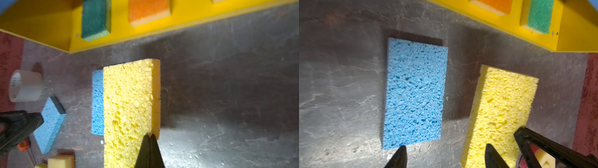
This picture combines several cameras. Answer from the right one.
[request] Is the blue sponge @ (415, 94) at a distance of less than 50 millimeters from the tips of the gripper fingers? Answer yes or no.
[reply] No.
